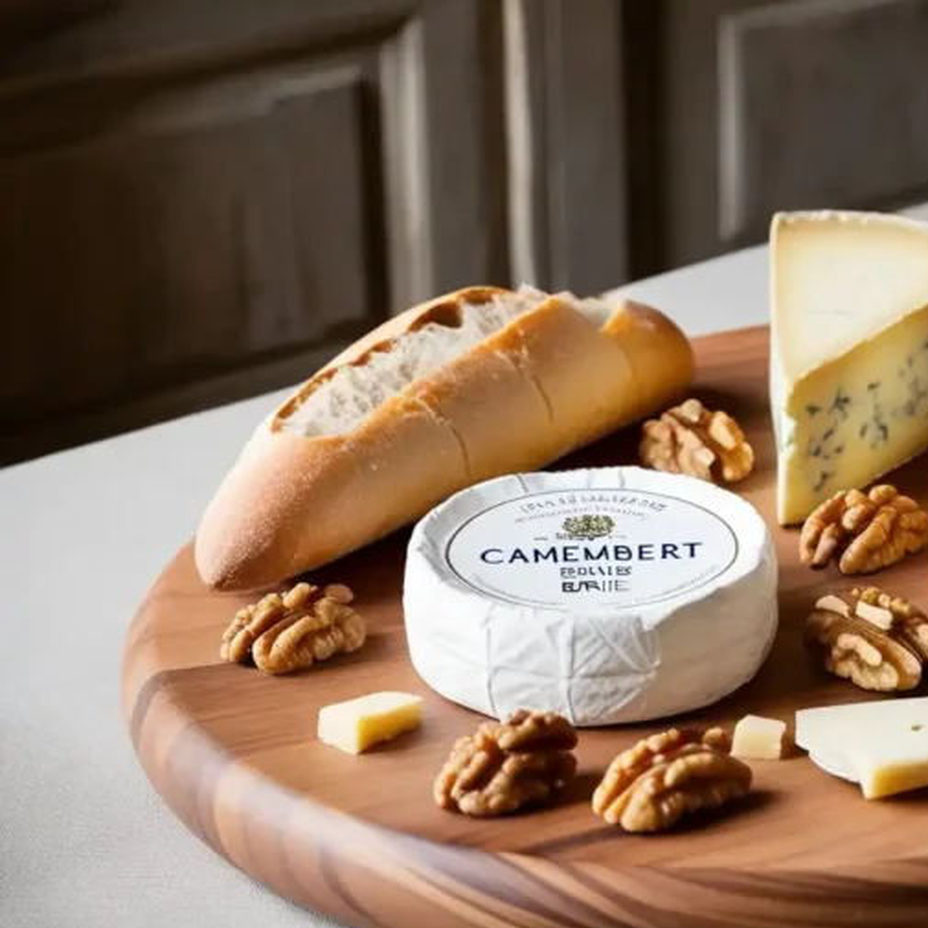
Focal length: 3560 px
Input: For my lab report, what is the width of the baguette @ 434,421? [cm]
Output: 5.8 cm wide.
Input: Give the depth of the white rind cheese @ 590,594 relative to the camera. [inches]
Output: I'd say 40.0 in.
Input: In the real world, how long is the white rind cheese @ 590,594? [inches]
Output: Around 4.2 in long.
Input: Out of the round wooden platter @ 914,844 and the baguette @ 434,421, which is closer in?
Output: Looks like the round wooden platter.
